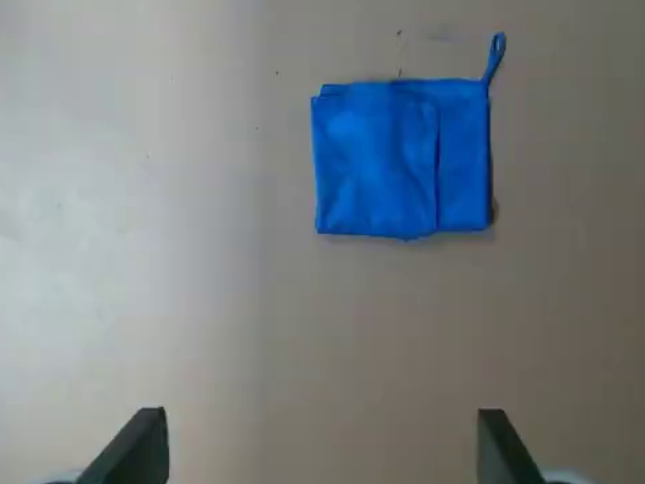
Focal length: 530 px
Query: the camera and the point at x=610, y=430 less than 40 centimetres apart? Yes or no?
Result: no
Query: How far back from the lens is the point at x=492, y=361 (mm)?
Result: The camera is 543 millimetres from the point at x=492, y=361.
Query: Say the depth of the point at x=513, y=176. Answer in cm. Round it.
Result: Looks like 50 centimetres.
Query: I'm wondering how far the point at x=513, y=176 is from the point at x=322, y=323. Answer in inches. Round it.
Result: My estimate is 10 inches.
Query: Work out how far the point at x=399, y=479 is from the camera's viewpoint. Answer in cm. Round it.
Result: That's 58 centimetres.
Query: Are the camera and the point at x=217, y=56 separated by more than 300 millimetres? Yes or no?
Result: yes
